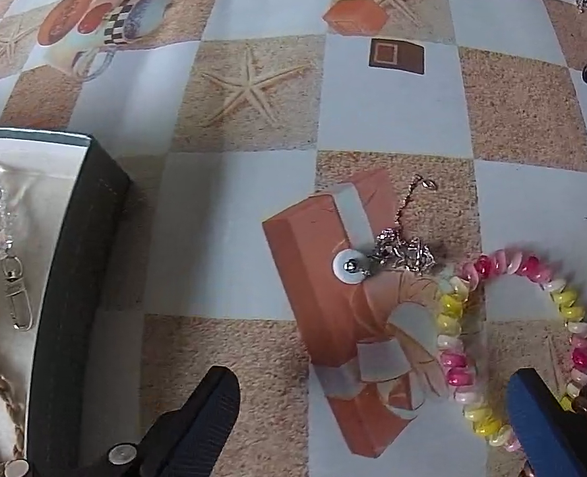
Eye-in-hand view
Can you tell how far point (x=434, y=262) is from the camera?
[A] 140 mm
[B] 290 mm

A

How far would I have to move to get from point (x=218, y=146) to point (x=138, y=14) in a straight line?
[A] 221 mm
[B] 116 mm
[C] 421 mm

B

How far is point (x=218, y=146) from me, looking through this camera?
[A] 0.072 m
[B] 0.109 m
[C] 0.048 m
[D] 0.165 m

D

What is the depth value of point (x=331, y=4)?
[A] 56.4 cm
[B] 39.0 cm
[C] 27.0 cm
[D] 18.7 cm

D

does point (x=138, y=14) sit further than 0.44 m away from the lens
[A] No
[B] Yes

A

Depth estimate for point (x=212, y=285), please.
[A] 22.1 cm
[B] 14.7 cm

B

